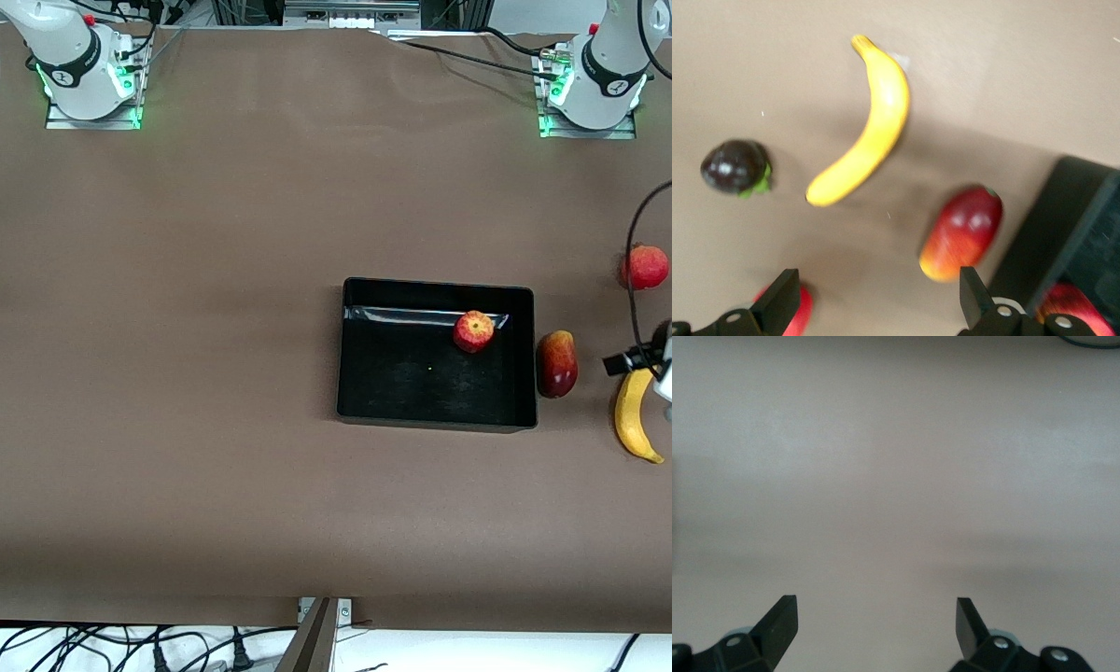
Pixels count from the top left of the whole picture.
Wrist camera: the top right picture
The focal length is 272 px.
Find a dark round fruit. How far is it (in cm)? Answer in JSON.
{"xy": [735, 167], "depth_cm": 28.2}
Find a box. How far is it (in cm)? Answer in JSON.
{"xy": [1064, 211], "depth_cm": 24.3}
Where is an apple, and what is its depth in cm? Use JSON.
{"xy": [1075, 305], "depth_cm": 29.4}
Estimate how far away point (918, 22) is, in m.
0.269
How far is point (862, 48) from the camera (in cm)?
26.6
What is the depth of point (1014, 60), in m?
0.270
